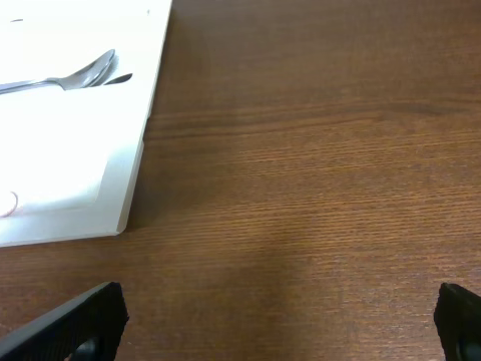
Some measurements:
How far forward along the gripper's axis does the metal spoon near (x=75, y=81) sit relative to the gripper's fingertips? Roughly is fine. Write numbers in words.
twenty-four centimetres
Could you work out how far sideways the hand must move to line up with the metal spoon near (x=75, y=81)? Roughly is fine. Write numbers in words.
nineteen centimetres to the left
